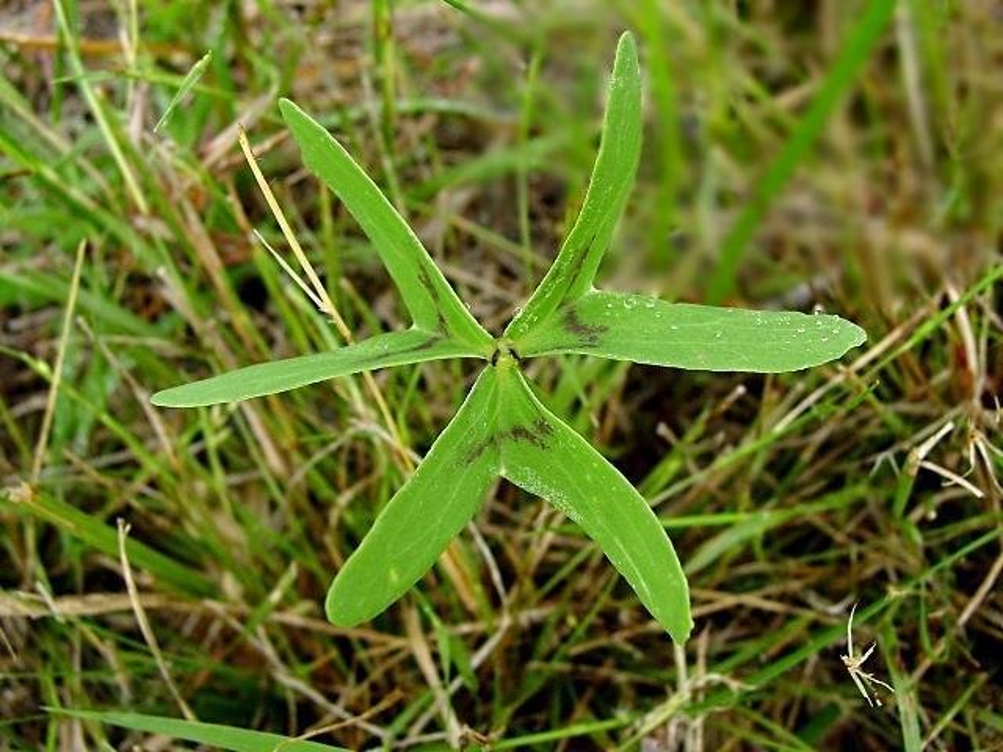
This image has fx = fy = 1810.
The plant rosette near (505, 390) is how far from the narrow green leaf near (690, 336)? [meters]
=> 0.024 m
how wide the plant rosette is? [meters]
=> 0.080 m
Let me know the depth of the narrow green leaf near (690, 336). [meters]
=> 0.204 m
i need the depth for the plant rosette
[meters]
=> 0.213 m
